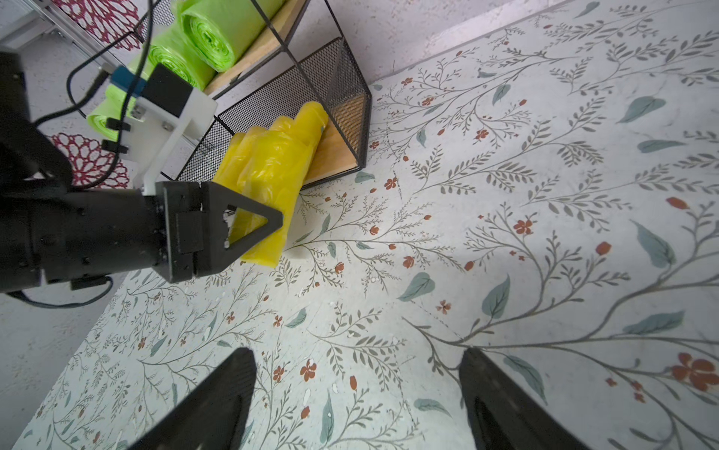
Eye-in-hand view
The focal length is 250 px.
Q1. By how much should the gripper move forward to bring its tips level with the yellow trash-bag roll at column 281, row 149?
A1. For the fingertips to be even with the yellow trash-bag roll at column 281, row 149, the arm must advance 9.9 inches.

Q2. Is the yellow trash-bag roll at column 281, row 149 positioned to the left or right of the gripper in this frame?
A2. For alignment with the yellow trash-bag roll at column 281, row 149, the direction of travel is left.

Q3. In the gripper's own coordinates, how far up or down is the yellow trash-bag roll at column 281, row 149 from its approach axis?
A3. The vertical component of the yellow trash-bag roll at column 281, row 149's offset from the gripper axis, in the wrist image, is 0.9 inches up.

